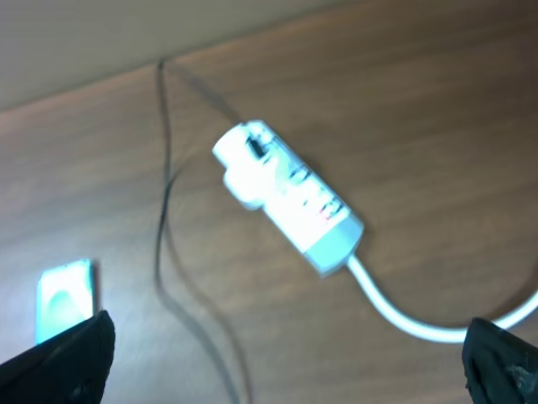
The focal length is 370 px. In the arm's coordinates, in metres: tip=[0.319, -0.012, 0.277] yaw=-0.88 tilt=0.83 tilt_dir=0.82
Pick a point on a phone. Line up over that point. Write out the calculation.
Phone: at (66, 304)
Where the gripper would land: (329, 348)
Error right in the image: about -0.297 m
Error up in the image: about 0.042 m
Image right, in the arm's axes = (cos(yaw), sin(yaw)) = (cos(-0.88), sin(-0.88)) = (0.637, -0.771)
Image up, in the arm's axes = (-sin(yaw), cos(yaw)) = (0.771, 0.637)
Move = error right * image right + error up * image up = -0.297 * (0.637, -0.771) + 0.042 * (0.771, 0.637) = (-0.157, 0.256) m
Target = tip + move = (0.319, -0.012) + (-0.157, 0.256) = (0.162, 0.244) m
Length of the move = sqrt((-0.157)^2 + 0.256^2) = 0.300 m
Already lined up (within 0.02 m)? 0.300 >= 0.02, so no
